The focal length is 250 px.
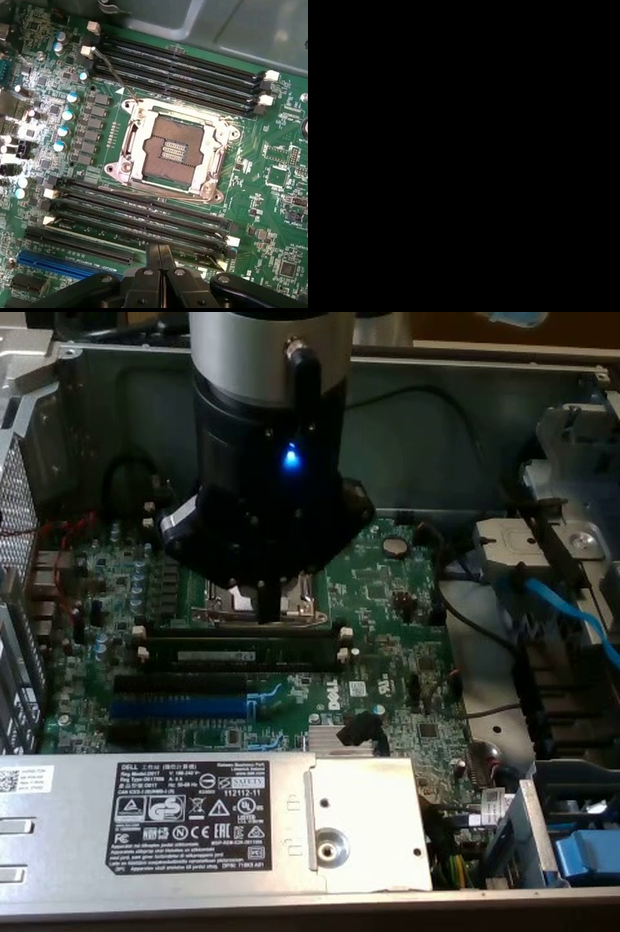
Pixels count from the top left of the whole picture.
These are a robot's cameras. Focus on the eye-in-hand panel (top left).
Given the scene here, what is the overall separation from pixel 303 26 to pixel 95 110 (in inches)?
6.15

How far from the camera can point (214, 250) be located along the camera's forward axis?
0.210 m

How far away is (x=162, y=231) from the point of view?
0.210 m

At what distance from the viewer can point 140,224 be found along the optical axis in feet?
0.683

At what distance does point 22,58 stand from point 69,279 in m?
0.193

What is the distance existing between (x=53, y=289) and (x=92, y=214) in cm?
7.3

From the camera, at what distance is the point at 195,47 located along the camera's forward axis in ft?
0.722

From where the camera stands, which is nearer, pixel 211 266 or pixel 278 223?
pixel 211 266

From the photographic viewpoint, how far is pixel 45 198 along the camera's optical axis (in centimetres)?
20.7

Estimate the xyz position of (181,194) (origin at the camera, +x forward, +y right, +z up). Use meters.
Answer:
(0.214, 0.023, -0.034)

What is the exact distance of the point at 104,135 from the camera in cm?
21.3

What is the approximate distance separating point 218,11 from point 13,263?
0.250 m

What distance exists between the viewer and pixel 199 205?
0.709ft

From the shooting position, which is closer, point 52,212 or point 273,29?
point 273,29

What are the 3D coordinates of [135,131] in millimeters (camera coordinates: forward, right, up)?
(212, -16, 19)

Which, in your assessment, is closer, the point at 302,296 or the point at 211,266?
the point at 211,266

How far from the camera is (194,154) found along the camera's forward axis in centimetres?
21.6
